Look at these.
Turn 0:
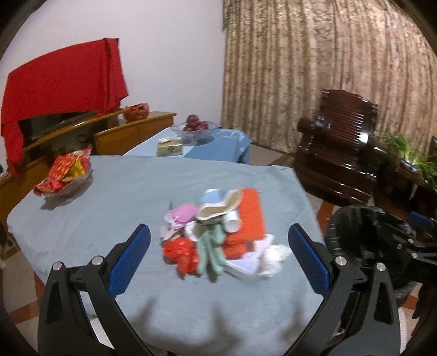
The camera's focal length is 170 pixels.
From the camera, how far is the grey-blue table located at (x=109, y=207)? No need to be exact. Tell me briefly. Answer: It's 416 millimetres away.
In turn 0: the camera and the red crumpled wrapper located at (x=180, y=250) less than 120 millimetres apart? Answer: No
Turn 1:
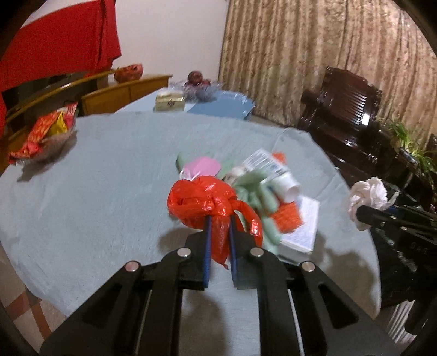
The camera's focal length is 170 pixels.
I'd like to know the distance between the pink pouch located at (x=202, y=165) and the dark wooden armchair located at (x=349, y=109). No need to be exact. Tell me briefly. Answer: About 1856 millimetres apart.
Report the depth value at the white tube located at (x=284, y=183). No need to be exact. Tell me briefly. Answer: The depth is 195 millimetres.
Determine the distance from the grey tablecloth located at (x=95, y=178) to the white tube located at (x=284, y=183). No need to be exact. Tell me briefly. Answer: 348 millimetres or so.
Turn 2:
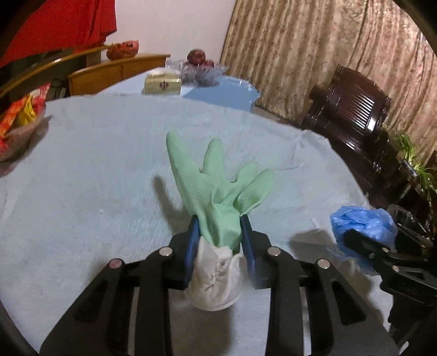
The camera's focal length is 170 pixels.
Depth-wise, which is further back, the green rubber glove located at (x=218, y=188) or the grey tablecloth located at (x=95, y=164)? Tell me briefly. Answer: Looks like the grey tablecloth.
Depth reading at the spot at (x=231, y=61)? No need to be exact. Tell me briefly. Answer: About 1945 millimetres.
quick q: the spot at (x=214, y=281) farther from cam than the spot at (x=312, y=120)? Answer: No
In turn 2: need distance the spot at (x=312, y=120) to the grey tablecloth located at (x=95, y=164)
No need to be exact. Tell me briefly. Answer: Straight line: 1298 millimetres.
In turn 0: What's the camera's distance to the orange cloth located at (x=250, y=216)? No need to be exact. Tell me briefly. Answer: That's 295 millimetres.
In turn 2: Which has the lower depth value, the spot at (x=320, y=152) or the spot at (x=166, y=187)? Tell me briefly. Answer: The spot at (x=166, y=187), by the look of it.
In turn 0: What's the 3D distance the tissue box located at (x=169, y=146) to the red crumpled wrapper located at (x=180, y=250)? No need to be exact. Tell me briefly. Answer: Close to 550 millimetres.
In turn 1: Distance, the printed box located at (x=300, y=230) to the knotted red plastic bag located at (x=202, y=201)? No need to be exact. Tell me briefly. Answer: approx 149 millimetres
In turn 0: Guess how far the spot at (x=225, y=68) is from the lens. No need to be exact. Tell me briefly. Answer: Its depth is about 2285 millimetres.
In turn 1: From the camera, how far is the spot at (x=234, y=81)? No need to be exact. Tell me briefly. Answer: Roughly 2182 millimetres from the viewpoint.
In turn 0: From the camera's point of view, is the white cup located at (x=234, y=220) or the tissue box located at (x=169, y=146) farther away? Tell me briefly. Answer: the tissue box
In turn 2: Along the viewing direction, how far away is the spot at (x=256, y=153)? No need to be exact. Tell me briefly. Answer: Depth: 302 millimetres.
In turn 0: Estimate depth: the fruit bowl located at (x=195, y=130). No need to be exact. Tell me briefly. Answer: About 882 millimetres from the camera.
